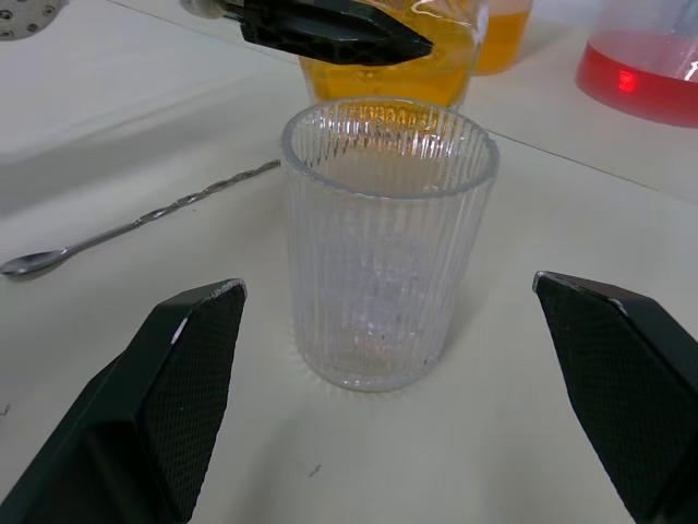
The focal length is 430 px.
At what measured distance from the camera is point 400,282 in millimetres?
132

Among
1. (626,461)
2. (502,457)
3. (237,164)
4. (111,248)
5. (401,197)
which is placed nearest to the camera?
(626,461)

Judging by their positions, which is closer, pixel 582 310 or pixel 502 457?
pixel 582 310

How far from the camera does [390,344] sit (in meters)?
0.152

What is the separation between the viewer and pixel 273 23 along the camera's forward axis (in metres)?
0.188

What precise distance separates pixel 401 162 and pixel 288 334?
0.294ft

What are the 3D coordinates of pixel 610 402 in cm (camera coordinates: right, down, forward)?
(4.6, 2.5, 7.4)

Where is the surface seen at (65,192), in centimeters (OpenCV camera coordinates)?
(-17.2, -3.9, 25.9)

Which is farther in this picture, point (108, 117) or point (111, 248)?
point (108, 117)

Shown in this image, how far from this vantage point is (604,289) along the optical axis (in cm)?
8.0

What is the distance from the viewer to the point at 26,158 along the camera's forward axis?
0.286 metres

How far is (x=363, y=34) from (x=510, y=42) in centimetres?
33.9

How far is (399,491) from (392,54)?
0.562 feet

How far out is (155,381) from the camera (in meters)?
0.060

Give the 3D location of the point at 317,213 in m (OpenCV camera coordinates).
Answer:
(-0.009, -0.013, 0.125)

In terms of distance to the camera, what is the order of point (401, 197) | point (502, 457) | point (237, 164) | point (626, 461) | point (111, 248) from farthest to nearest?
1. point (237, 164)
2. point (111, 248)
3. point (502, 457)
4. point (401, 197)
5. point (626, 461)

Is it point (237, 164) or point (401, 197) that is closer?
point (401, 197)

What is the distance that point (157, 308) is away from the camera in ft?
0.241

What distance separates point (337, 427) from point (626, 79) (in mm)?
392

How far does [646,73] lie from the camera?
360 millimetres

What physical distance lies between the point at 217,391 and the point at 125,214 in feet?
0.650

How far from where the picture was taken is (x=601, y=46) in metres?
0.383
